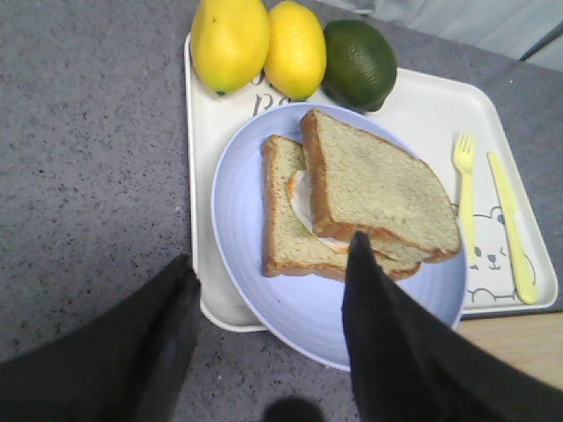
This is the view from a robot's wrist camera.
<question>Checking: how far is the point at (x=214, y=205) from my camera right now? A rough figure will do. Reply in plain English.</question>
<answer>The point at (x=214, y=205) sits 0.29 meters from the camera.</answer>
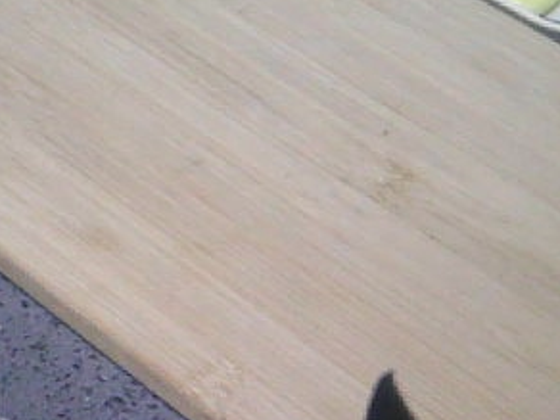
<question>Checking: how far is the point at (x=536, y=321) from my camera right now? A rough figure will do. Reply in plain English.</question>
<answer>The point at (x=536, y=321) sits 0.34 meters from the camera.</answer>
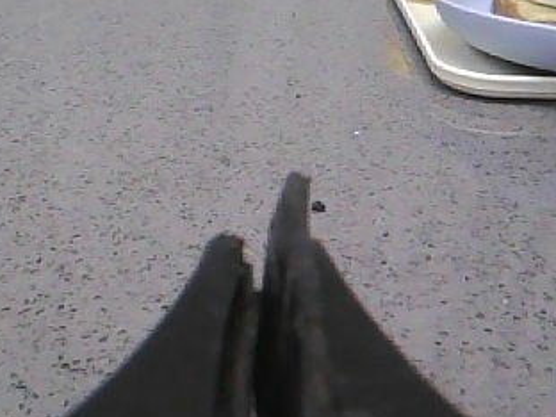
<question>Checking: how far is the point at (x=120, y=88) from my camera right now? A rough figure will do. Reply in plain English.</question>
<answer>The point at (x=120, y=88) sits 0.46 meters from the camera.</answer>
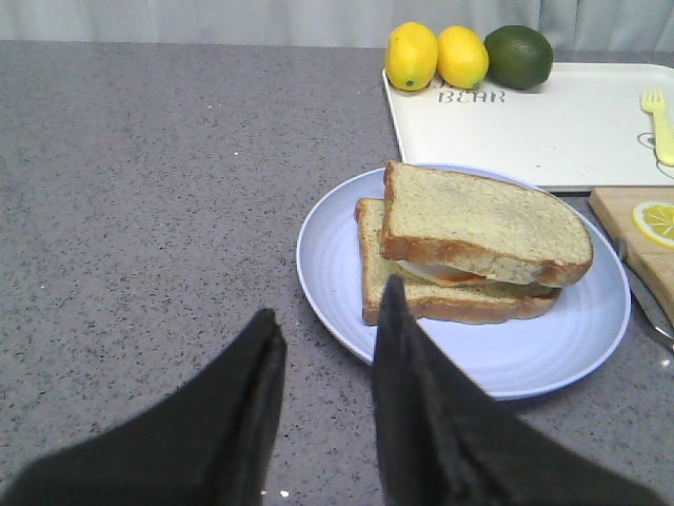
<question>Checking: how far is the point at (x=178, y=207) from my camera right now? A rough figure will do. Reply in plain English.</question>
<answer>The point at (x=178, y=207) sits 0.44 meters from the camera.</answer>
